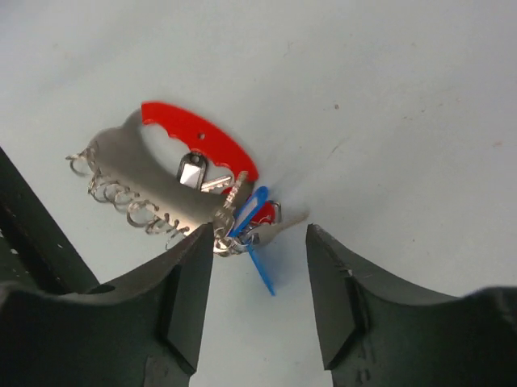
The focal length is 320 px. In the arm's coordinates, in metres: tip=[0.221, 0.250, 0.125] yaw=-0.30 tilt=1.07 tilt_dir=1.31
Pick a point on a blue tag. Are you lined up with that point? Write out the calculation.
Blue tag: at (257, 199)
Where the gripper would land if lowered straight down: (273, 241)
Gap right in the picture ≈ -0.012 m
Gap up in the picture ≈ 0.033 m
Picture right, in the arm's axes = (cos(yaw), sin(yaw)) = (cos(-0.30), sin(-0.30)) = (0.955, -0.296)
Picture up, in the arm's axes = (-sin(yaw), cos(yaw)) = (0.296, 0.955)
Move = gap right × picture right + gap up × picture up = -0.012 × (0.955, -0.296) + 0.033 × (0.296, 0.955) = (-0.002, 0.035) m
New position = tip + move = (0.221, 0.250) + (-0.002, 0.035) = (0.219, 0.285) m
Length of the move = √((-0.002)² + 0.035²) = 0.035 m
Lined up (within 0.02 m)? 0.035 ≥ 0.02, so no
